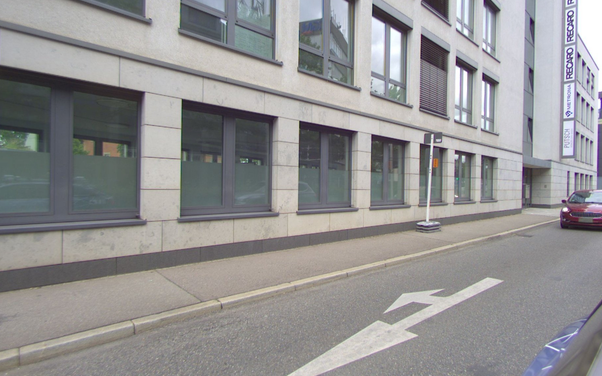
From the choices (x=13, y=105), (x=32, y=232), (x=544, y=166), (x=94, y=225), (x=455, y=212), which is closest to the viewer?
(x=32, y=232)

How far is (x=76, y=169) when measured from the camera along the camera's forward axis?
4754mm

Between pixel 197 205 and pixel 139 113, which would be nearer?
pixel 139 113

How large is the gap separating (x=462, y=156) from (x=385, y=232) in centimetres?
620

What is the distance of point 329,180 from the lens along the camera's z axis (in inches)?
329

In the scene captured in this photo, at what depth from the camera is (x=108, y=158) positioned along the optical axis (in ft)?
16.4

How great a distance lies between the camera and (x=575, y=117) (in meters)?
24.4

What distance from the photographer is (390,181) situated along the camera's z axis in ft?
33.5

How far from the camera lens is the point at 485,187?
1532 cm

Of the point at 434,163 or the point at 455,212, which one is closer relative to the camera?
the point at 434,163

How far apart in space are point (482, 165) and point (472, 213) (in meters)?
2.22

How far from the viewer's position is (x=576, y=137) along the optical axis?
79.9 feet

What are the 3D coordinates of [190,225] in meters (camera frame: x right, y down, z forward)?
(-1.92, 0.63, 5.67)

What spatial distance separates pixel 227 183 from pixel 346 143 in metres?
3.92

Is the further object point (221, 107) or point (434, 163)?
point (434, 163)

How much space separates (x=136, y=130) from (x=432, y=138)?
8.61 meters

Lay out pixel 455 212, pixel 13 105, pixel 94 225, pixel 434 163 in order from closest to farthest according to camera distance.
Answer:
pixel 94 225 → pixel 13 105 → pixel 434 163 → pixel 455 212

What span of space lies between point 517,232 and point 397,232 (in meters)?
4.97

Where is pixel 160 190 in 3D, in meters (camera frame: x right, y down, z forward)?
(-2.31, 0.04, 5.34)

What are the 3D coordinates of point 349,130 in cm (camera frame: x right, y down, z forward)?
(129, -148, 873)

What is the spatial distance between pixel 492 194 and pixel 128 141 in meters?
16.3

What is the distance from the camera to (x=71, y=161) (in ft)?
15.3

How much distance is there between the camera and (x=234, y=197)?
6.46m
